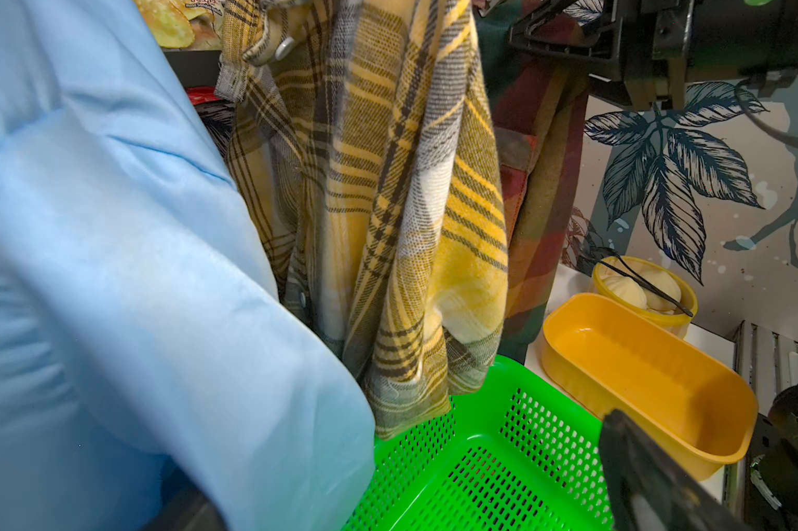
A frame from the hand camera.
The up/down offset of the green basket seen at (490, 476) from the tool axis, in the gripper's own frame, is 12.6 inches down.
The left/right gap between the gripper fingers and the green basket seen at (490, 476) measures 2.5 inches to the right.
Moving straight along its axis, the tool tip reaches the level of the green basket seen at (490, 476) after 6.8 inches.
